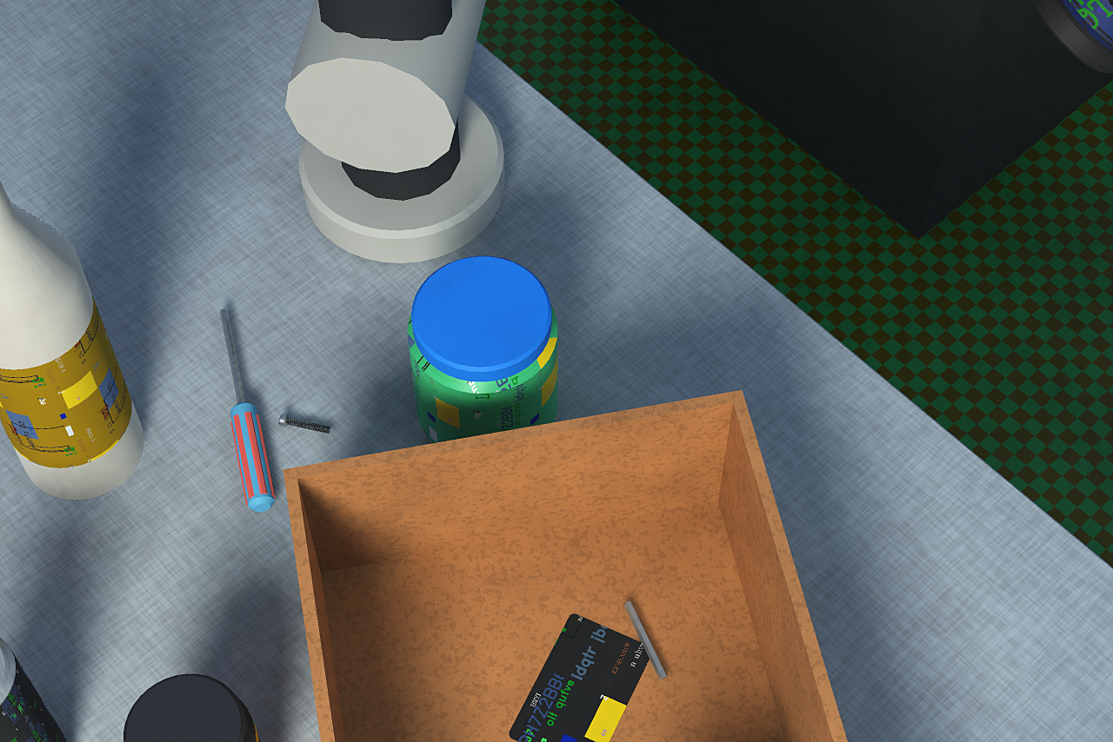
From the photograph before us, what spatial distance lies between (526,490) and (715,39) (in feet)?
4.521

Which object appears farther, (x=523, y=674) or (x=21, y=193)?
(x=21, y=193)

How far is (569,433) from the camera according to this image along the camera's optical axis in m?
1.024

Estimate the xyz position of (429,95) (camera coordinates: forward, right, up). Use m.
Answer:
(1.093, -0.075, 0.164)

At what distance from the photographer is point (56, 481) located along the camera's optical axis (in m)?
1.117

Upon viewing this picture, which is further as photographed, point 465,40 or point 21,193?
point 21,193

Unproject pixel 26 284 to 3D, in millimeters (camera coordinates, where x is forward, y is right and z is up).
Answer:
(968, -279, 46)

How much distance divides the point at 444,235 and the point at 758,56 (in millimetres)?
1162

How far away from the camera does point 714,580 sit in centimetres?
110.1

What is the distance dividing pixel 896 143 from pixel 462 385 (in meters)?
1.226

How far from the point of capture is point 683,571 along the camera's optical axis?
1105 millimetres

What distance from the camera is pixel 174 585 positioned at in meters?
1.104

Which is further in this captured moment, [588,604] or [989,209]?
[989,209]

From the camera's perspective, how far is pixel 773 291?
3.997ft

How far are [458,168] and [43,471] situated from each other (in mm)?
336

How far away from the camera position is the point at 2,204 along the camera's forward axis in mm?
939

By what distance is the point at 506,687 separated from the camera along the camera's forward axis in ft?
3.494
